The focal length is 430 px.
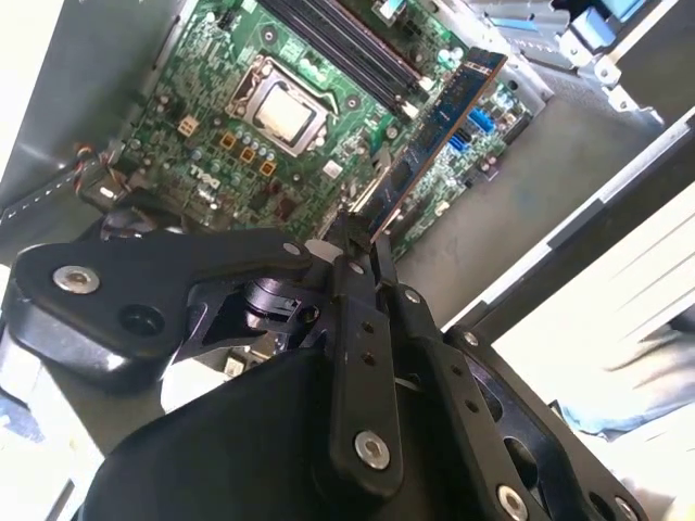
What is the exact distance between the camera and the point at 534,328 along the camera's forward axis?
9.52 inches

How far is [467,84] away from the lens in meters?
0.148

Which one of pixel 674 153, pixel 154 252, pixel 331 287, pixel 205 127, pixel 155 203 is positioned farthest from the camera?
pixel 205 127

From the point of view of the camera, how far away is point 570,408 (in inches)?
33.74

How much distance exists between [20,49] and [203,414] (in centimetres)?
19.9

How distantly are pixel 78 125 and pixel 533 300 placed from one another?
0.285m

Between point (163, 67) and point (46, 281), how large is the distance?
304 mm

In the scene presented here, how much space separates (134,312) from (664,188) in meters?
0.229

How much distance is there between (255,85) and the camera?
318mm

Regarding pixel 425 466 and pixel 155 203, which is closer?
pixel 425 466

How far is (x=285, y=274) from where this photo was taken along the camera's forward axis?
0.345ft

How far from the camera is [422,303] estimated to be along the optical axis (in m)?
0.127

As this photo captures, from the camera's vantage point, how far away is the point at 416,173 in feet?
0.496

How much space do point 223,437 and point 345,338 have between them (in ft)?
0.102

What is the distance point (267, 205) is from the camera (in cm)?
37.3

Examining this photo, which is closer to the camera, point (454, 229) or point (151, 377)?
point (151, 377)

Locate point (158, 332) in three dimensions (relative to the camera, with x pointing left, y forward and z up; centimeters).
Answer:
(3.0, 6.8, -1.2)

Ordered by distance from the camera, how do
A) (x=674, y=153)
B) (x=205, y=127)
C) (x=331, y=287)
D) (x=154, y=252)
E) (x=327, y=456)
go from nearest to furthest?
(x=327, y=456) < (x=154, y=252) < (x=331, y=287) < (x=674, y=153) < (x=205, y=127)

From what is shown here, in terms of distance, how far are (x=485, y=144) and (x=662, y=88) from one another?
0.159 metres

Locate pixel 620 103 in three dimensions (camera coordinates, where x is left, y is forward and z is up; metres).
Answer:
(-0.125, 0.193, 0.071)

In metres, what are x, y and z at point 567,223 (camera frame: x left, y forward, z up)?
(-0.111, 0.215, 0.018)

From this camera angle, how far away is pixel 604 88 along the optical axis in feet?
0.670

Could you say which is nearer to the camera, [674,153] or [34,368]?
[34,368]
